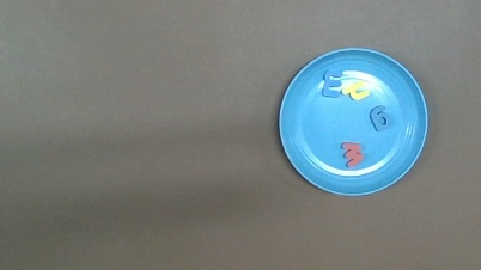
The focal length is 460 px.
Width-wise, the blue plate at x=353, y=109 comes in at 19.8 cm.
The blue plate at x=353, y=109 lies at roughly 63.0 cm from the camera.
